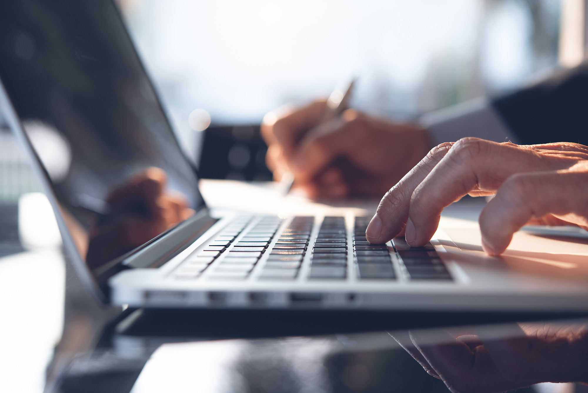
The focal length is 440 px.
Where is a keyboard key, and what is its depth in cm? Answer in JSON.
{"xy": [406, 247], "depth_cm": 15.4}
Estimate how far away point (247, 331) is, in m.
0.115
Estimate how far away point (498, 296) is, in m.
0.109
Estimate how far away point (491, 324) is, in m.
0.112
